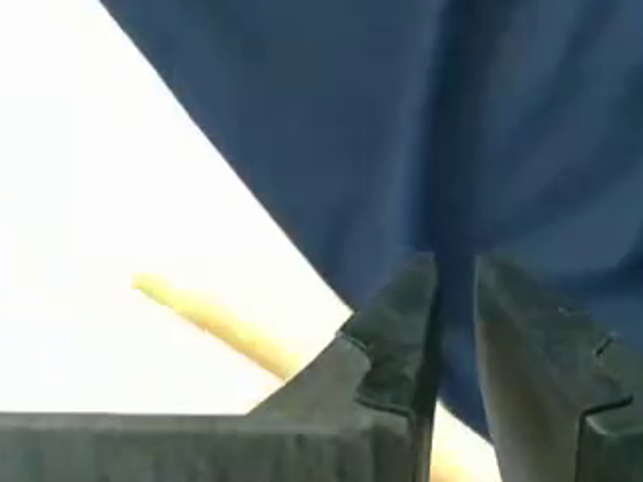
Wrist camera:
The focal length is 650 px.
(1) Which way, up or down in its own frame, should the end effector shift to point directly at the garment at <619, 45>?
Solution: Up.
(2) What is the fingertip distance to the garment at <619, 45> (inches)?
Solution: ~3.1 in.
